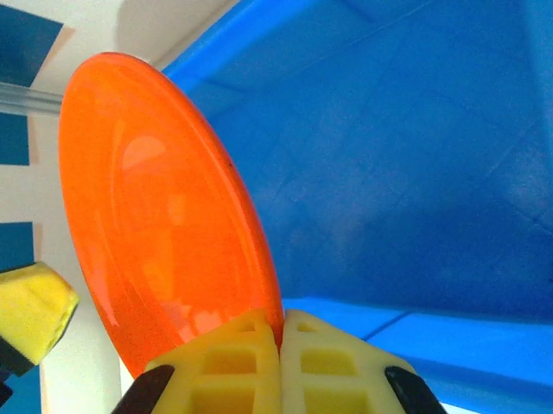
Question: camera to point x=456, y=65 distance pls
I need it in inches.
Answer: 8.7 inches

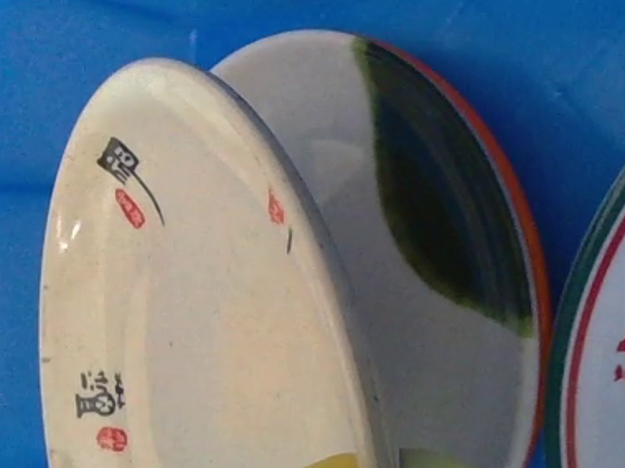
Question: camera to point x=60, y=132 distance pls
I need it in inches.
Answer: 8.2 inches

